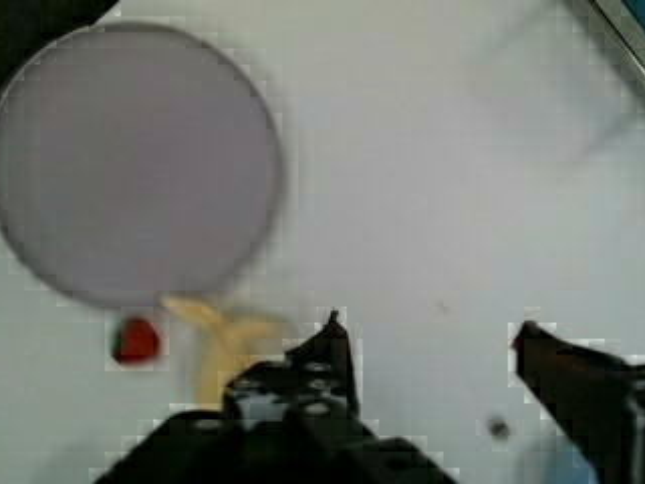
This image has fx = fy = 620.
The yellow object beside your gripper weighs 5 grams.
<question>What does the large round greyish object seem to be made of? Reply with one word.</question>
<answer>Plastic</answer>
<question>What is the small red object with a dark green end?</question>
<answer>It looks like a strawberry.</answer>
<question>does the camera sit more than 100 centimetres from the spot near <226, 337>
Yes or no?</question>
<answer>no</answer>
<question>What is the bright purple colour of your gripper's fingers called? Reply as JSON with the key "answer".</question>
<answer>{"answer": "Your gripper's fingers aren't purple; they are black."}</answer>
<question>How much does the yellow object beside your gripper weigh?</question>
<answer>5 grams</answer>
